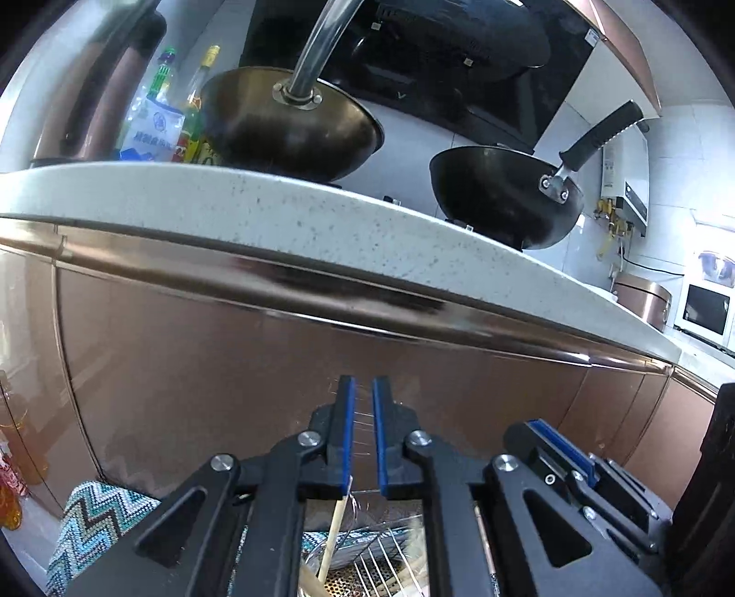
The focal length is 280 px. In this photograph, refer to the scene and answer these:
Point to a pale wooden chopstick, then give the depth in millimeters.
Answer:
(332, 533), 136 millimeters

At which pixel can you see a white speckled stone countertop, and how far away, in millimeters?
[276,211], 152 millimeters

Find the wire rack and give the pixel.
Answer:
(381, 565)

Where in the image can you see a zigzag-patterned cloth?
[92,519]

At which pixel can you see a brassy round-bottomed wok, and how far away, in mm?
(294, 129), 313 mm

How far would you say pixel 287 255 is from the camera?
16.3 cm

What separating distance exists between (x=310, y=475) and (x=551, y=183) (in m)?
0.455

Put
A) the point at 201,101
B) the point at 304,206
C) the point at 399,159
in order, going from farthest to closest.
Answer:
the point at 399,159, the point at 201,101, the point at 304,206

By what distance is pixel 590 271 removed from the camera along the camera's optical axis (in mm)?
927

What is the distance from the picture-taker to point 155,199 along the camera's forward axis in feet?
0.437

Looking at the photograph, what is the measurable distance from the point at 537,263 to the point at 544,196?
246 mm

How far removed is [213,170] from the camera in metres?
0.137

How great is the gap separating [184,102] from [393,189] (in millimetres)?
570

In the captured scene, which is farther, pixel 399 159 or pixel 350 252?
pixel 399 159

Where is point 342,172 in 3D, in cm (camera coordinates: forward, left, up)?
(42.5, 3.5, 22.5)

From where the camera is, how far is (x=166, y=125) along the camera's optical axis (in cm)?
31.4

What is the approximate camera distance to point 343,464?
2.95 inches

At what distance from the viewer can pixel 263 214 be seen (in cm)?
15.1

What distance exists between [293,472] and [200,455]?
20.3 cm

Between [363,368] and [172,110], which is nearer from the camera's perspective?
[363,368]

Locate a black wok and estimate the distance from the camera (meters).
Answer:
(501, 198), 0.389 meters

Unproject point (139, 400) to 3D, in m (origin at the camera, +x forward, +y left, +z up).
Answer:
(0.173, 0.189, -0.077)

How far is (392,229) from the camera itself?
0.548 feet
